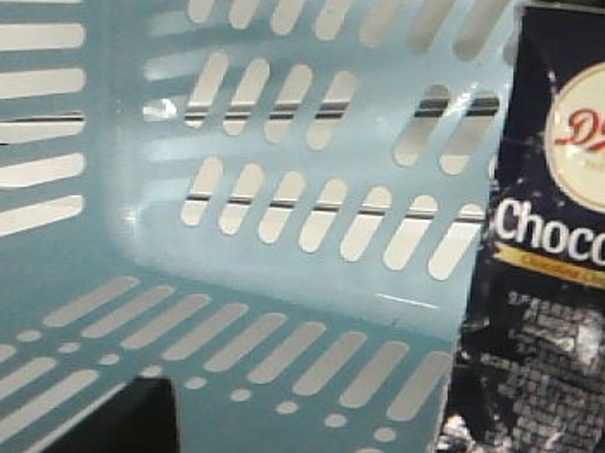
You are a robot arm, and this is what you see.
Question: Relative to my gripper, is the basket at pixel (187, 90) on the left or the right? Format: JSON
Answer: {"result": "left"}

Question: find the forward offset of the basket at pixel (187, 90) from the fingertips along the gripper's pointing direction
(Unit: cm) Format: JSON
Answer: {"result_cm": 23.0}

